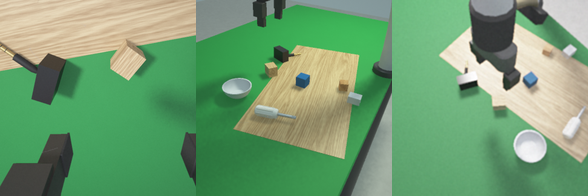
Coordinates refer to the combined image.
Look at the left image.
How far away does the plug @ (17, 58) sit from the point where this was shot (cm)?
26.5 cm

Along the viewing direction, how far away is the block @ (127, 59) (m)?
0.232 m

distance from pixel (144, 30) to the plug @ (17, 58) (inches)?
7.0 in

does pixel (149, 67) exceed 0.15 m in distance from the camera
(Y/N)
Y

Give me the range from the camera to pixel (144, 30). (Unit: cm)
24.3 cm

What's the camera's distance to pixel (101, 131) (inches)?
13.6 in

